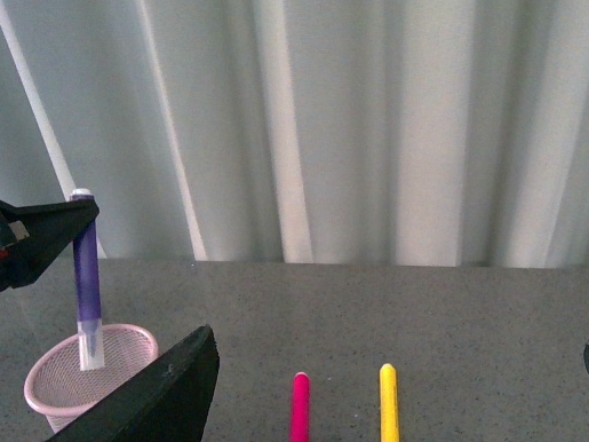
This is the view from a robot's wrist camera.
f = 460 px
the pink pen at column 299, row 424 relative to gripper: 6 cm to the left, 28 cm down and 19 cm forward
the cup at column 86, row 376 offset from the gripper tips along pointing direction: 18 cm
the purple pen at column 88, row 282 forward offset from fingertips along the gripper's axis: 20 cm
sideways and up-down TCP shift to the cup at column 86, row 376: 23 cm to the left and 20 cm down
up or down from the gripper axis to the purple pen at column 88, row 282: down
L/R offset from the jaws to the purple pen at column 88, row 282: 21 cm to the left
